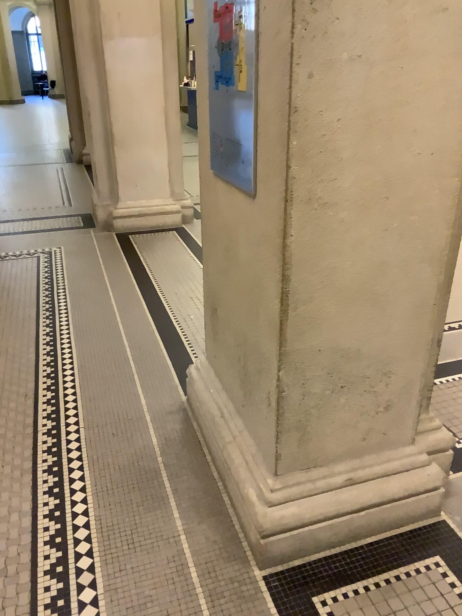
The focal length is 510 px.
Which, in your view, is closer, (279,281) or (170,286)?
(279,281)

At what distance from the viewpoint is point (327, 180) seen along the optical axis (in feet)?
4.35

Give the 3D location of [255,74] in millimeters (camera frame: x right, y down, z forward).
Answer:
(65, -591, 1335)

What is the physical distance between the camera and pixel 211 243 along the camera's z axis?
6.84ft

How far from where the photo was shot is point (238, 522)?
187cm

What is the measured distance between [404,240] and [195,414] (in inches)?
53.4

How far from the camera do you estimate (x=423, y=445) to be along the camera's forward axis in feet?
6.34

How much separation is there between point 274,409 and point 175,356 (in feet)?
4.59

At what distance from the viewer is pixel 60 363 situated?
114 inches

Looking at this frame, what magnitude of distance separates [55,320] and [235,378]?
73.1 inches

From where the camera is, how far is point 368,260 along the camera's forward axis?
1.47 metres

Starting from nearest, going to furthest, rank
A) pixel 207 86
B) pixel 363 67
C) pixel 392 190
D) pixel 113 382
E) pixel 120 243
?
pixel 363 67
pixel 392 190
pixel 207 86
pixel 113 382
pixel 120 243

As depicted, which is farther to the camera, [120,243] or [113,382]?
[120,243]

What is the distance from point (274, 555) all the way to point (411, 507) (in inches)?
20.8

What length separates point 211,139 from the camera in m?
1.88

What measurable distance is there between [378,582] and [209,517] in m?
0.62

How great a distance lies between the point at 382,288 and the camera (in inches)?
60.2

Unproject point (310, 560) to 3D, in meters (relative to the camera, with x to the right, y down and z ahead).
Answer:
(0.27, 0.88, 1.74)

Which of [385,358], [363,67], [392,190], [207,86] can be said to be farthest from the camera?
[207,86]

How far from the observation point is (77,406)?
2.52 meters

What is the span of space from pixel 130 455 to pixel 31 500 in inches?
16.8

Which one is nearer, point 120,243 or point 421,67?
point 421,67

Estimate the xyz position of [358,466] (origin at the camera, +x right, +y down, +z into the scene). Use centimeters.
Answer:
(44, 57, 177)
